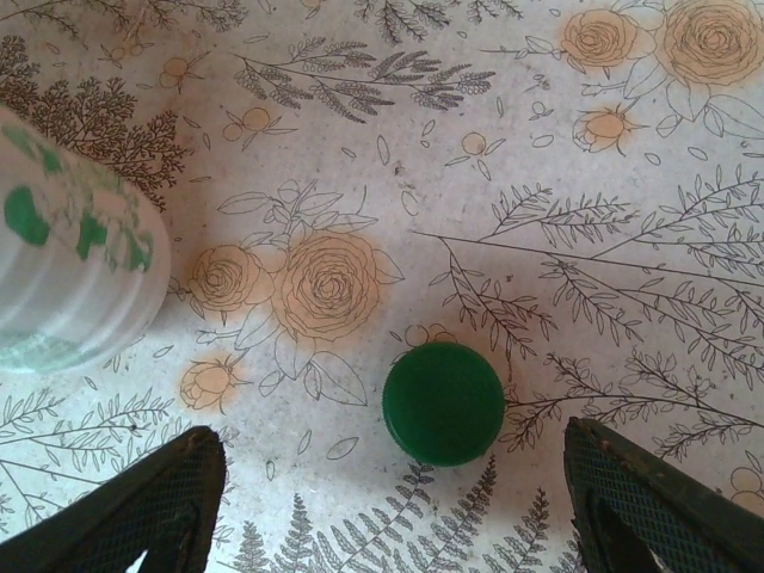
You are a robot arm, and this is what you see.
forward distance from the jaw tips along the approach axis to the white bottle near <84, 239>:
1.4 in.
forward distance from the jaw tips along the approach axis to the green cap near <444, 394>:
1.8 in.
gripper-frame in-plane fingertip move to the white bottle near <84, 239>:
Left: 3.0 in, up: 1.2 in.
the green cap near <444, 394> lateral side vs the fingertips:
Right.
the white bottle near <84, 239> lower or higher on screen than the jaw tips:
Higher.
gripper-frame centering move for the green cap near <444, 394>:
Right: 0.7 in, down: 0.9 in.
